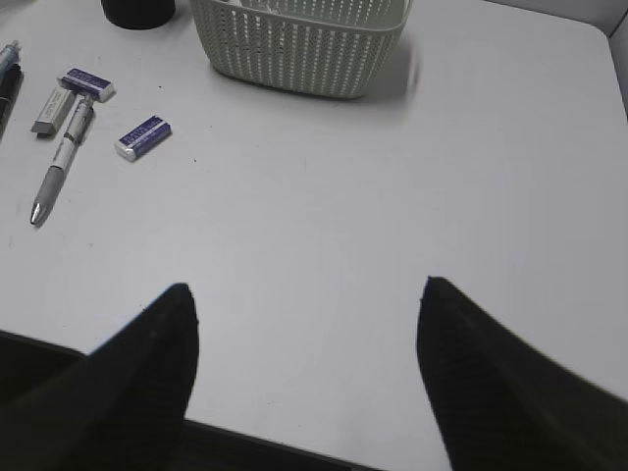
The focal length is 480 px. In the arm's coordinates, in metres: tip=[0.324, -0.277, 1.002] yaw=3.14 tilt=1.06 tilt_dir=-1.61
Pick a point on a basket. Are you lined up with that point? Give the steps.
Basket: at (326, 48)
Spot straight below the gripper: (286, 470)
Error right in the picture ≈ 0.030 m
Error up in the picture ≈ 0.331 m
Picture right, in the arm's axes = (cos(yaw), sin(yaw)) = (cos(3.14), sin(3.14)) = (-1.000, 0.002)
Picture up, in the arm's axes = (-sin(yaw), cos(yaw)) = (-0.002, -1.000)
Move = error right × picture right + error up × picture up = 0.030 × (-1.000, 0.002) + 0.331 × (-0.002, -1.000) = (-0.031, -0.331) m
Goal = tip + move = (0.324, -0.277) + (-0.031, -0.331) = (0.293, -0.608) m
Distance to move = √((-0.031)² + (-0.331)²) = 0.332 m
Lined up (within 0.02 m)? 0.332 ≥ 0.02, so no
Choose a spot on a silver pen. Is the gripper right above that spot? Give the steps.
Silver pen: at (73, 137)
Spot straight below the gripper: (286, 470)
Error right in the picture ≈ -0.189 m
Error up in the picture ≈ 0.260 m
Picture right, in the arm's axes = (cos(yaw), sin(yaw)) = (cos(3.14), sin(3.14)) = (-1.000, 0.002)
Picture up, in the arm's axes = (-sin(yaw), cos(yaw)) = (-0.002, -1.000)
Move = error right × picture right + error up × picture up = -0.189 × (-1.000, 0.002) + 0.260 × (-0.002, -1.000) = (0.188, -0.260) m
Goal = tip + move = (0.324, -0.277) + (0.188, -0.260) = (0.512, -0.537) m
Distance to move = √(0.188² + (-0.260)²) = 0.321 m
Lined up (within 0.02 m)? 0.321 ≥ 0.02, so no
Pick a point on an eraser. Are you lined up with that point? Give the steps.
Eraser: at (153, 130)
Spot straight below the gripper: (286, 470)
Error right in the picture ≈ -0.122 m
Error up in the picture ≈ 0.272 m
Picture right, in the arm's axes = (cos(yaw), sin(yaw)) = (cos(3.14), sin(3.14)) = (-1.000, 0.002)
Picture up, in the arm's axes = (-sin(yaw), cos(yaw)) = (-0.002, -1.000)
Move = error right × picture right + error up × picture up = -0.122 × (-1.000, 0.002) + 0.272 × (-0.002, -1.000) = (0.121, -0.272) m
Goal = tip + move = (0.324, -0.277) + (0.121, -0.272) = (0.445, -0.549) m
Distance to move = √(0.121² + (-0.272)²) = 0.298 m
Lined up (within 0.02 m)? 0.298 ≥ 0.02, so no
